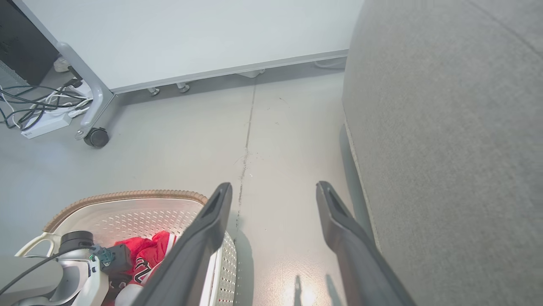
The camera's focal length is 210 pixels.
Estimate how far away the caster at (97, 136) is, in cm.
58.0
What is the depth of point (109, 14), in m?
0.478
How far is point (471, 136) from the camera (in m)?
0.110
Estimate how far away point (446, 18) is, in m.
0.135
